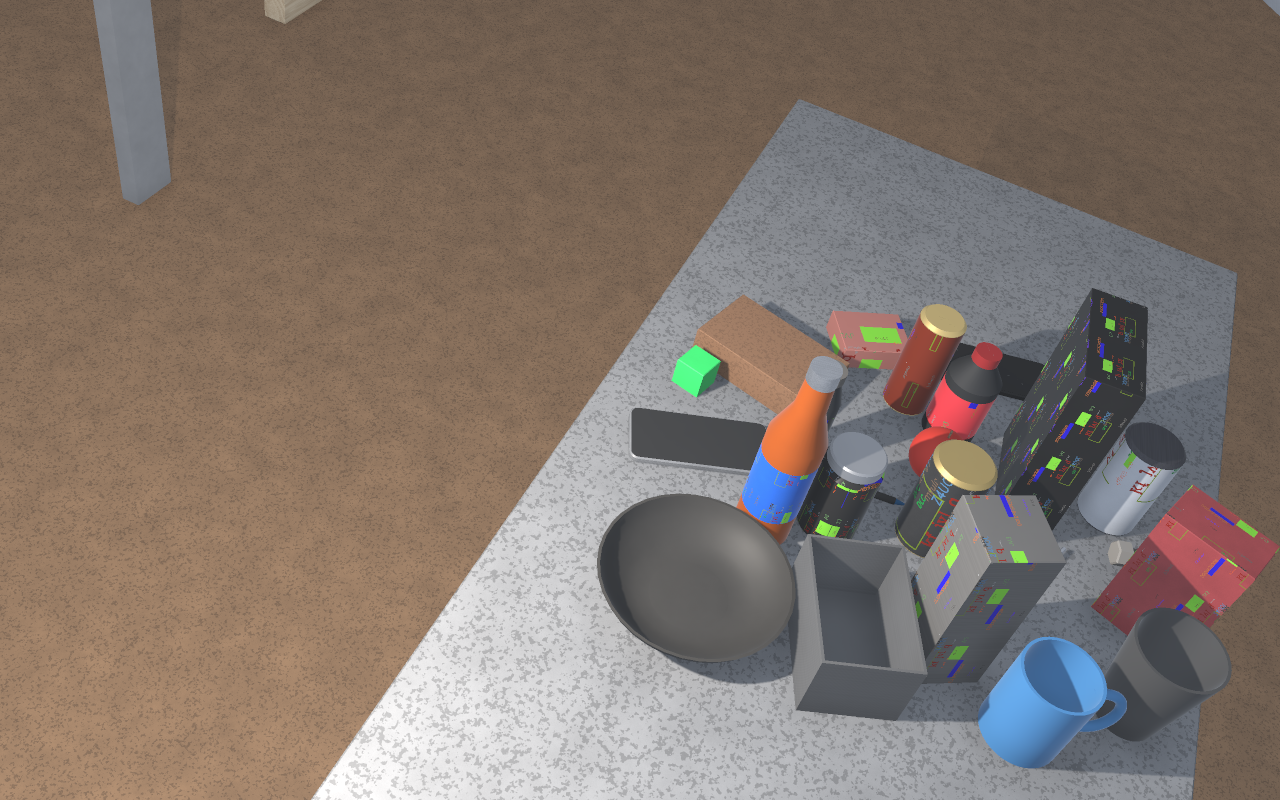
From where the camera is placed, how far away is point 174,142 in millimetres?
2778

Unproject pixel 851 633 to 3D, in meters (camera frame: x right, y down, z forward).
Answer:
(0.205, 0.226, 1.151)

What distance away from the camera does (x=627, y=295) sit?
8.872 ft

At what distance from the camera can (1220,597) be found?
44.13 inches

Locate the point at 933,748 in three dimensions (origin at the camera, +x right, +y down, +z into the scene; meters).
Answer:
(0.268, 0.318, 1.084)

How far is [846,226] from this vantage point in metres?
1.625

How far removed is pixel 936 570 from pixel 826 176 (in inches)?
30.80

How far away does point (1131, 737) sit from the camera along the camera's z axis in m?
1.124

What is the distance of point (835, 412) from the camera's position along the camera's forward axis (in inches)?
48.59

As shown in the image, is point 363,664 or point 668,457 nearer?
point 668,457

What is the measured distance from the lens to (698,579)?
116.1 cm

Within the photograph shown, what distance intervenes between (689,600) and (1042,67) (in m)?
3.274

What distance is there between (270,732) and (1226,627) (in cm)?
180.8

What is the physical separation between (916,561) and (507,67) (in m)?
2.398

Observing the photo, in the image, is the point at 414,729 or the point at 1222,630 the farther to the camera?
the point at 1222,630

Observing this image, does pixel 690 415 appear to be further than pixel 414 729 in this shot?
Yes

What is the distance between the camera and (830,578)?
117.0 centimetres
